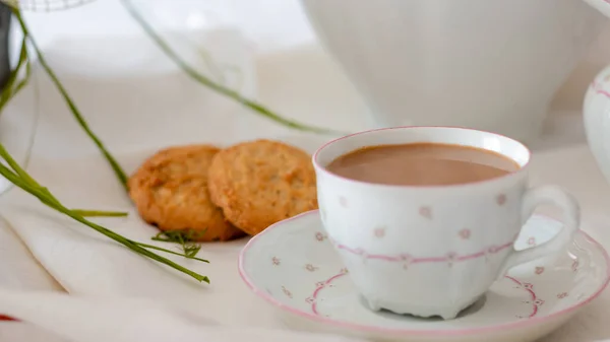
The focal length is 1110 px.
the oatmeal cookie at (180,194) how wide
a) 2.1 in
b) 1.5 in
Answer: a
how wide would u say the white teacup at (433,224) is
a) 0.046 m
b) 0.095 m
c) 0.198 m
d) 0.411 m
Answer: b
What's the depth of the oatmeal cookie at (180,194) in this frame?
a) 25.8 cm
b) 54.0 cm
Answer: b
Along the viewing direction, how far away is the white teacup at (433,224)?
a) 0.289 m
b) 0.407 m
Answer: b
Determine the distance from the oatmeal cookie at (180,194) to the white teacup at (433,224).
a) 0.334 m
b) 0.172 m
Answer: b
